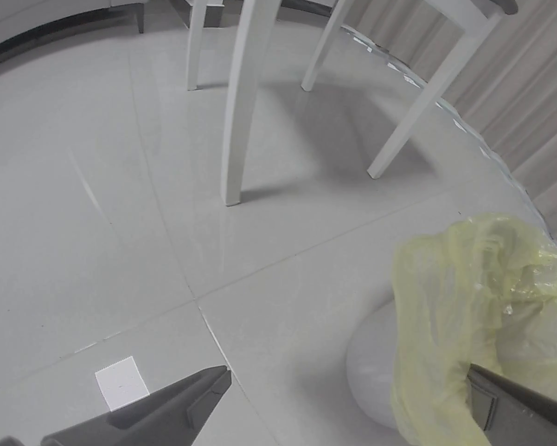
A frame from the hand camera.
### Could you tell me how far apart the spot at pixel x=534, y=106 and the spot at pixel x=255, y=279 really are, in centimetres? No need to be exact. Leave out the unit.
148

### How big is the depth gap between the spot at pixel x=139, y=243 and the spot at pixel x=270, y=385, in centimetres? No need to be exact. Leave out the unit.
7

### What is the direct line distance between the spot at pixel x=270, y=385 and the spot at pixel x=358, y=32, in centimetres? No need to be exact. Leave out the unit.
216

